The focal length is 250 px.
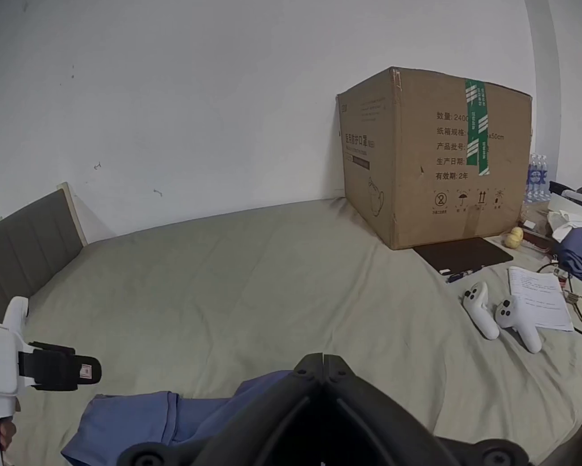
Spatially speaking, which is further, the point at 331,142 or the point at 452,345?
the point at 331,142

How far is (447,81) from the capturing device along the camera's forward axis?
501 mm

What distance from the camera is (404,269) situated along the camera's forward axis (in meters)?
0.583

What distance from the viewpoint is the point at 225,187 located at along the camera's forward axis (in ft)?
3.920

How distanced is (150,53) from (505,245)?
164.1cm

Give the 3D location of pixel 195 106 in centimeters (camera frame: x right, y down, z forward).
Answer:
(-44.6, -57.9, 103.7)

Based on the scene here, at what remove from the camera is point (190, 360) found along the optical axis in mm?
403

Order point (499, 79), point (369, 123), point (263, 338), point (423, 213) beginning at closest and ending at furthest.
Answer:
point (263, 338), point (423, 213), point (369, 123), point (499, 79)

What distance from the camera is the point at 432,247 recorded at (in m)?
0.663

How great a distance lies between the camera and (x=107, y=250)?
1030mm

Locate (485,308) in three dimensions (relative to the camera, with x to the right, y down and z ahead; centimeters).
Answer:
(36.3, 13.9, 36.9)

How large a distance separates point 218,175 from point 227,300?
0.769 m

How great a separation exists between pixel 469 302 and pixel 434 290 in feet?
0.299

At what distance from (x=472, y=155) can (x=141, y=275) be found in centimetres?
106.7

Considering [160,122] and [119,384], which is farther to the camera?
[160,122]

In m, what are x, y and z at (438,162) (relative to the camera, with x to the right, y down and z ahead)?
(0.386, -0.195, 0.587)

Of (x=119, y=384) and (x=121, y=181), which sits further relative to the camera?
(x=121, y=181)

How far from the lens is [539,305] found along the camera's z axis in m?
0.352

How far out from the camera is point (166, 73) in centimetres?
95.9

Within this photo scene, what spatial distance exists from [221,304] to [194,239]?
479 mm

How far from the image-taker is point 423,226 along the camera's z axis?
25.94 inches

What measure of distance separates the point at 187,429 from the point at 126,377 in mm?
198

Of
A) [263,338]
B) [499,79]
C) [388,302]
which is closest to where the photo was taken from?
[263,338]
